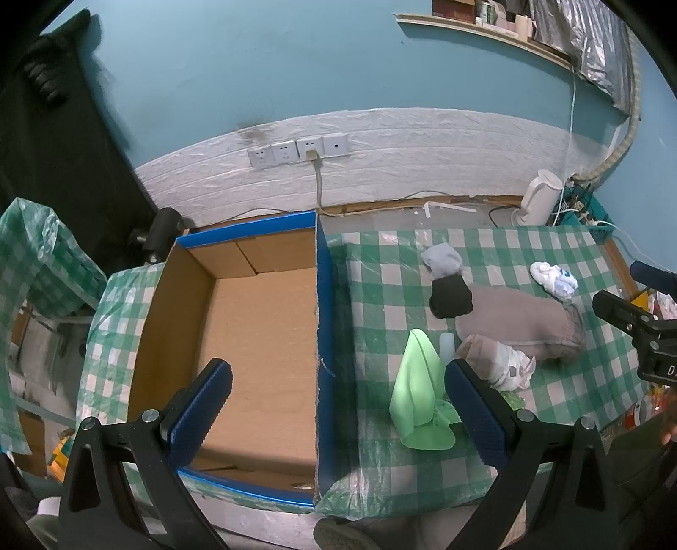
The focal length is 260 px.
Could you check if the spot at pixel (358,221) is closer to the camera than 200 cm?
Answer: Yes
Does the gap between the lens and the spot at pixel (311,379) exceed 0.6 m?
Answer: No
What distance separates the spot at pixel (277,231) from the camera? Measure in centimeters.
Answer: It's 33.2 cm away.
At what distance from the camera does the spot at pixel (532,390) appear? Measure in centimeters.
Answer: About 26.6 cm from the camera.
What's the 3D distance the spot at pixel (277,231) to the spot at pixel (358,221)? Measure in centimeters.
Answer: ~69.5 cm
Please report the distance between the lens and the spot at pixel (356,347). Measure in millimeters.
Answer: I'd say 314 mm.
